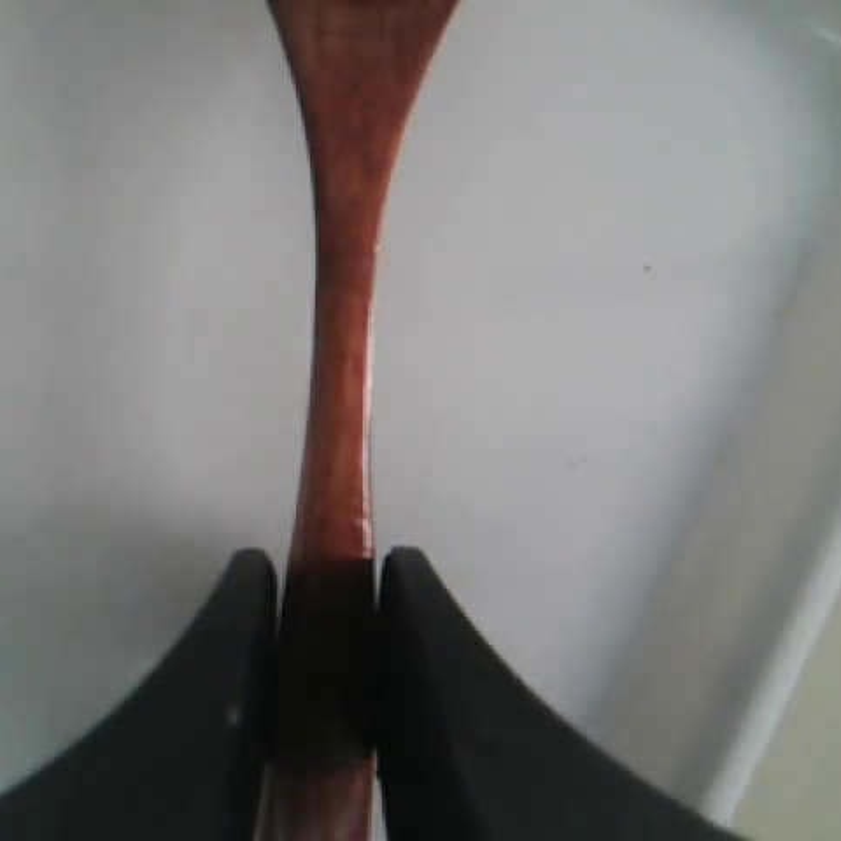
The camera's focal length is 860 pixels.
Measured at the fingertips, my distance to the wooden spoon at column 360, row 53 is 7.3 cm.
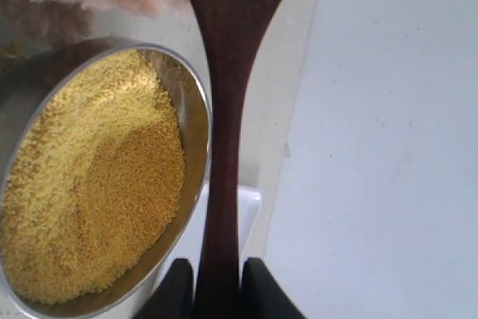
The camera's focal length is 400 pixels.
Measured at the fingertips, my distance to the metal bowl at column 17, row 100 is 9.8 cm.
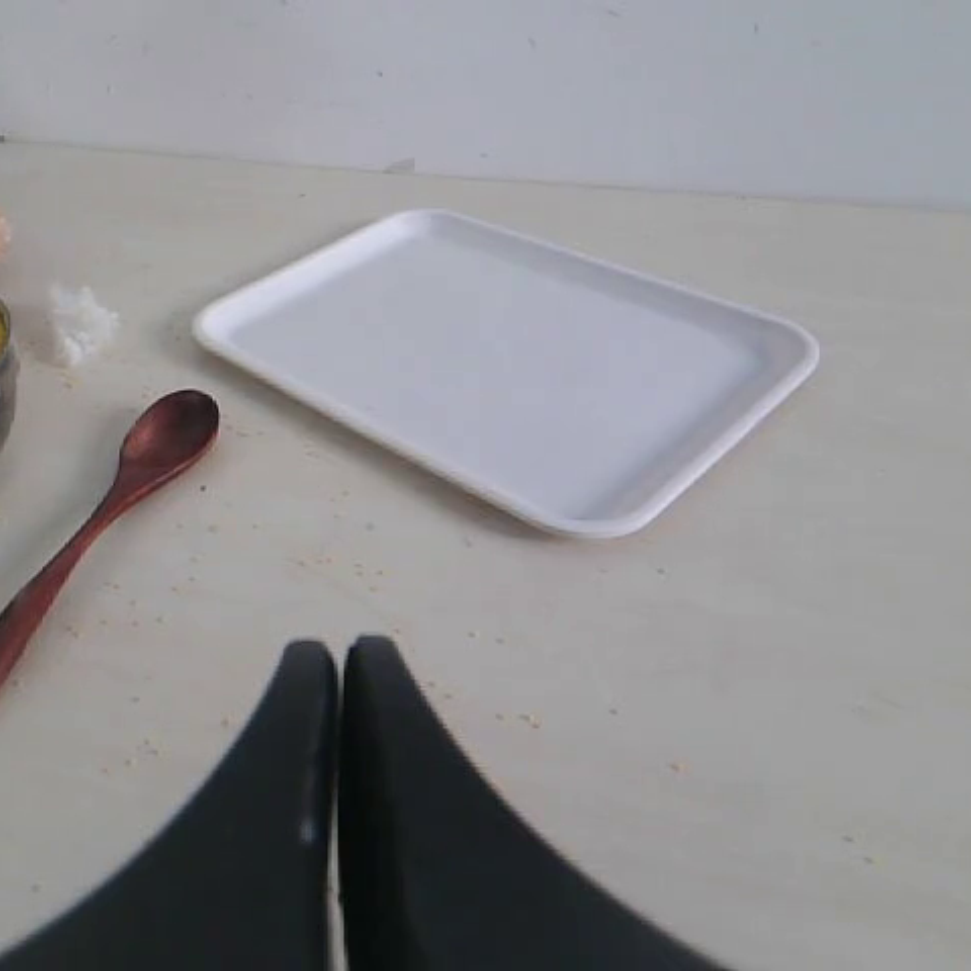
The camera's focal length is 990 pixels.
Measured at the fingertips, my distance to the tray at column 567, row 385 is 36.4 cm.
